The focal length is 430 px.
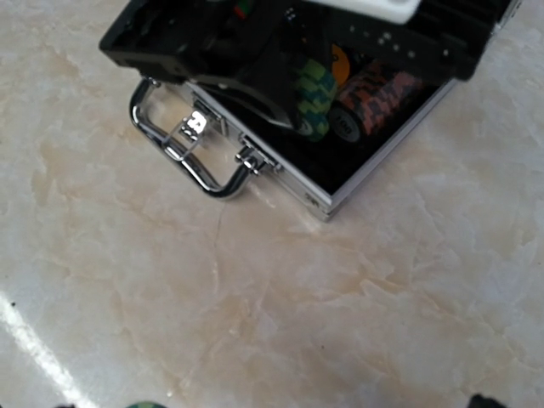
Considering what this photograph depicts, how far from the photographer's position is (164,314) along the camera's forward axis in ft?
0.817

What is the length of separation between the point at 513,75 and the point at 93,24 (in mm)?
356

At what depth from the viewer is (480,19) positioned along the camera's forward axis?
0.111 meters

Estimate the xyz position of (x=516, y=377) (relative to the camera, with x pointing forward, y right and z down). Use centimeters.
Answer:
(23.8, 15.5, 10.8)

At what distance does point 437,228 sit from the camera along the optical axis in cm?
27.4

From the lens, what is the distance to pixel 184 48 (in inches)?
5.50

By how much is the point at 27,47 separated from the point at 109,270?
0.700 feet

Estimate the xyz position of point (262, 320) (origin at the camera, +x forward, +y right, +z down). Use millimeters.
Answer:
(249, -3, 68)

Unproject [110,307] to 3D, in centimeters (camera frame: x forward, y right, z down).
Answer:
(24.9, -9.5, 6.2)

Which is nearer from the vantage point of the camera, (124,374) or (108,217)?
(124,374)

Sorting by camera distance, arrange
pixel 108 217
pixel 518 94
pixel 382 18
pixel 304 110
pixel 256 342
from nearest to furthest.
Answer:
pixel 382 18
pixel 304 110
pixel 256 342
pixel 108 217
pixel 518 94

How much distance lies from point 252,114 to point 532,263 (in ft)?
0.699

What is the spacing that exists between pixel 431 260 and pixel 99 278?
209mm

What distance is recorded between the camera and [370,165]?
254 millimetres

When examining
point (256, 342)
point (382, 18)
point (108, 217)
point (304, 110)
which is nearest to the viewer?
point (382, 18)

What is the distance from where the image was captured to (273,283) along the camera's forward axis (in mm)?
258

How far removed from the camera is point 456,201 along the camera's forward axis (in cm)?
28.1

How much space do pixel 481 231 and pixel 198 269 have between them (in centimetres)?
18.8

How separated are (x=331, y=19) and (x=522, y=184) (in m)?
0.231

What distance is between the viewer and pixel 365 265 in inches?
10.37

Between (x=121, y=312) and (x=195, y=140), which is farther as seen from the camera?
(x=195, y=140)

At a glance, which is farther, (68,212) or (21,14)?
(21,14)

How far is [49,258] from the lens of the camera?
0.259 meters
